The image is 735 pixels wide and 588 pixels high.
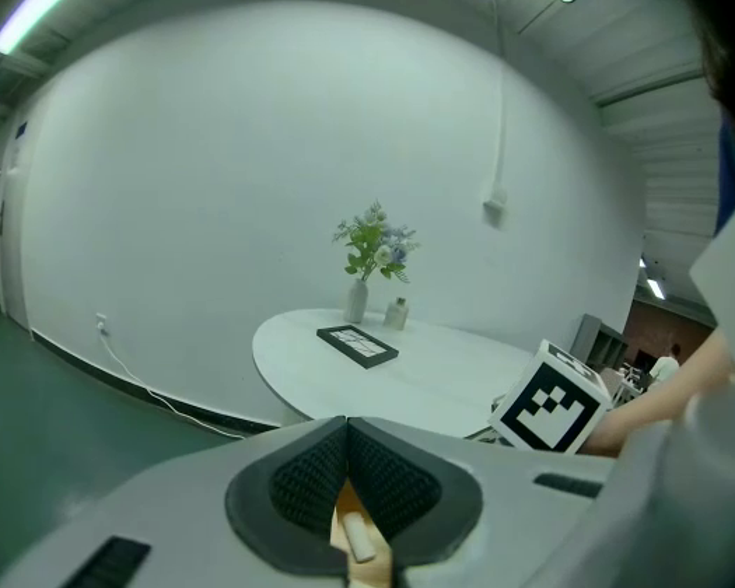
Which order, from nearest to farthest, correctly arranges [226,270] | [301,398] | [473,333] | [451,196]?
1. [301,398]
2. [226,270]
3. [451,196]
4. [473,333]

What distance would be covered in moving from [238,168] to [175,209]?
30.3cm

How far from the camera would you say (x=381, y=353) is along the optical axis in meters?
0.419

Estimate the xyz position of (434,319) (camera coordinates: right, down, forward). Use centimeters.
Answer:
(28.3, 10.5, 87.2)

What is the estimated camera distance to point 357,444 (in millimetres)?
87

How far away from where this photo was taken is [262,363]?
29.2cm

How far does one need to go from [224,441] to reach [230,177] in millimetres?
1174

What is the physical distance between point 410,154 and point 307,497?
924 millimetres

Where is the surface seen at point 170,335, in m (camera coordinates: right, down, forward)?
(-0.869, 0.165, 0.690)

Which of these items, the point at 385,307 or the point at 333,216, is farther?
the point at 385,307

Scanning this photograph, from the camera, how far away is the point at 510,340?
97.4 centimetres

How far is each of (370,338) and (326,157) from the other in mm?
642

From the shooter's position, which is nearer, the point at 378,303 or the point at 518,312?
the point at 378,303

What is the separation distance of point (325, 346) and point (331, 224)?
0.479m

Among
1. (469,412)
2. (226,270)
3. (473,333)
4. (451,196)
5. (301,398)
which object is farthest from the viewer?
(473,333)

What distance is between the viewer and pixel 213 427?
762mm

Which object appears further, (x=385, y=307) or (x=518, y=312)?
(x=518, y=312)

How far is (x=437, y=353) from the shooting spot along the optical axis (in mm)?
541

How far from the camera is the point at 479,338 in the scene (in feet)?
2.781

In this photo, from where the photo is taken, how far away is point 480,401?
34.4 centimetres

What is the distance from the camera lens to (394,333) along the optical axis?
0.614 meters

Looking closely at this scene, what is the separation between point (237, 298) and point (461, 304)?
3.002 ft

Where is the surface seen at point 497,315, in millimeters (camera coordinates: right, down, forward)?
(613, 91, 926)
